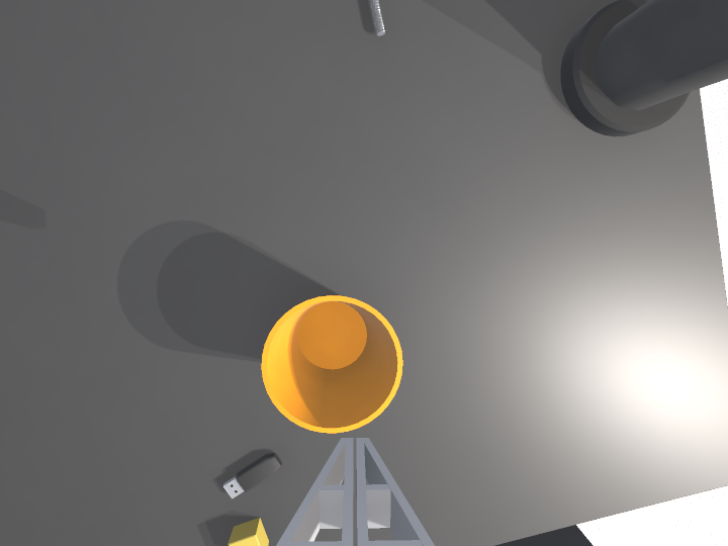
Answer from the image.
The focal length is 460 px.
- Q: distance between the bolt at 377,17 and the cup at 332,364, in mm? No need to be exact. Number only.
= 243
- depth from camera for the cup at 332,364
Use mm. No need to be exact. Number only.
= 338
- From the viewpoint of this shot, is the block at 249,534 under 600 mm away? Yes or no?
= Yes.
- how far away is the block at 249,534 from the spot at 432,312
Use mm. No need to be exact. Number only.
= 208
